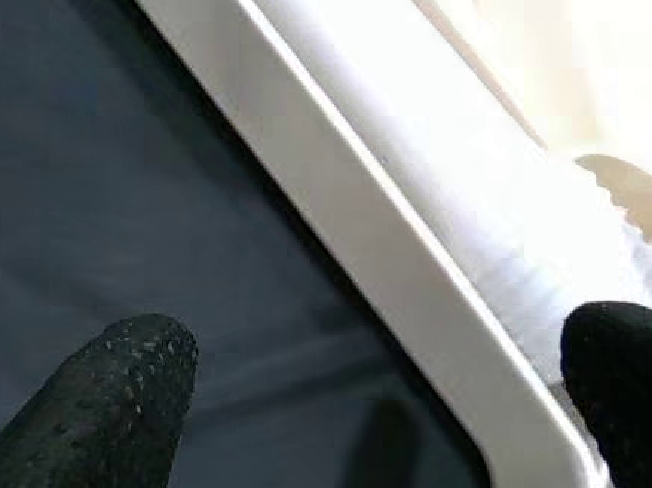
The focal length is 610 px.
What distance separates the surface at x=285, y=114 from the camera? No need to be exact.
13 cm.
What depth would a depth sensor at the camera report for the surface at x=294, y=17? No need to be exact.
13 cm.
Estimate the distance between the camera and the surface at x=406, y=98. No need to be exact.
13 cm.
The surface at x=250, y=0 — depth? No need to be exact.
13 cm.
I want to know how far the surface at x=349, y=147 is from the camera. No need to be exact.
12 cm.
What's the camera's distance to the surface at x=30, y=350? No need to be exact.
12 cm.
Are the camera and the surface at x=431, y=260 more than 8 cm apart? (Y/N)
Y.
